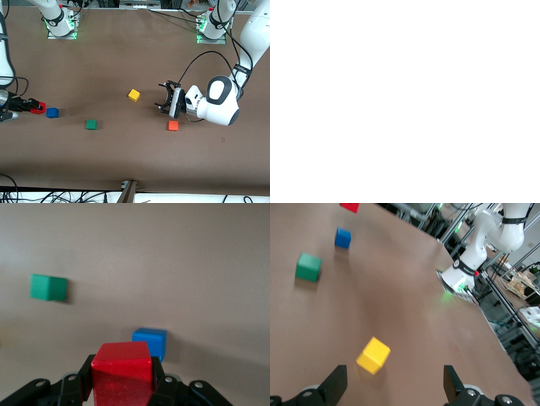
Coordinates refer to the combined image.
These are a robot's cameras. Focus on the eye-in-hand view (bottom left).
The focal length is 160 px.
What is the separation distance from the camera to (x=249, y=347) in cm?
25.8

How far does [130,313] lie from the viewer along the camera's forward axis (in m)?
0.32

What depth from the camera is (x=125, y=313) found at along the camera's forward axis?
12.58 inches

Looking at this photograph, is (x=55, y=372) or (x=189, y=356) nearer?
(x=189, y=356)

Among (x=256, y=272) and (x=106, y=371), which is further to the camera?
(x=256, y=272)

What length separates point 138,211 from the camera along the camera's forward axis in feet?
0.98

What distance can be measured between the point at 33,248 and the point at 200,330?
40.8 cm

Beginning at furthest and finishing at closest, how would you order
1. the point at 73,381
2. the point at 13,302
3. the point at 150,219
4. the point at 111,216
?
the point at 13,302, the point at 111,216, the point at 150,219, the point at 73,381

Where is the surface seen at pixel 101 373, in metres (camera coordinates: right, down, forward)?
(-0.028, 0.054, 0.130)

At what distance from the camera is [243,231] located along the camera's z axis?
9.88 inches

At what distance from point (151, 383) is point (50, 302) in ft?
1.08

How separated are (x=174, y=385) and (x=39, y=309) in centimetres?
38.0

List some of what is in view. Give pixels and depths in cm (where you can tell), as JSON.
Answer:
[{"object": "red block", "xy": [122, 374], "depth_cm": 13.1}, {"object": "blue cube", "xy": [149, 342]}]

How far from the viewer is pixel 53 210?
359 millimetres

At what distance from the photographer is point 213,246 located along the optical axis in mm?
265

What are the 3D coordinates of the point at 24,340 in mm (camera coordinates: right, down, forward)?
(-281, 90, 407)

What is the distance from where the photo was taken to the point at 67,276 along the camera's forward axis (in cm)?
35.7

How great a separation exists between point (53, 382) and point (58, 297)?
0.21 metres
